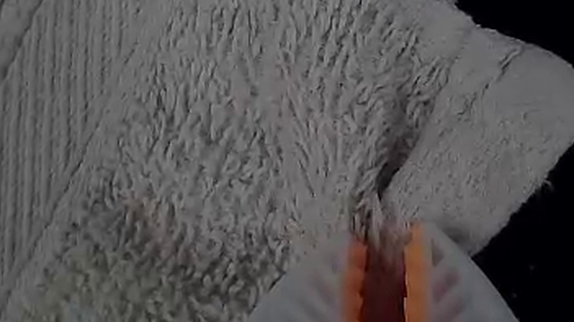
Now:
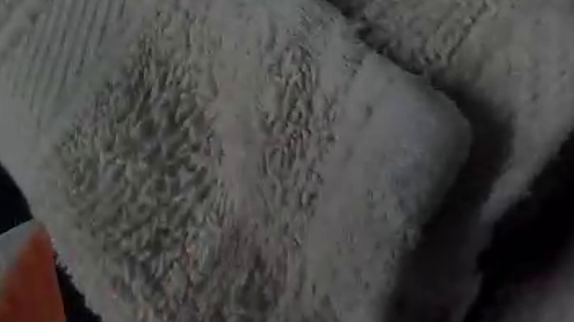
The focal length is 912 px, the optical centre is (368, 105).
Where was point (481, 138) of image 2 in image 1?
moved
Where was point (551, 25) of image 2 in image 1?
moved
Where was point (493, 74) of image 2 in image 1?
moved
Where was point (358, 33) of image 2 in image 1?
moved
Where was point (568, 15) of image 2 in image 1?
moved
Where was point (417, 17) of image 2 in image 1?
moved
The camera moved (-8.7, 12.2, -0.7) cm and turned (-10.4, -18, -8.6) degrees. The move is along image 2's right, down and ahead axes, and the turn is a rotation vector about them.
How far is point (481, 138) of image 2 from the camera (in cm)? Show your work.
In image 1: it moved, so can't triangulate
Depth: about 10.4 cm
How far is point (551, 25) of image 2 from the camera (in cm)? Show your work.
In image 1: it moved, so can't triangulate
Depth: about 10.1 cm
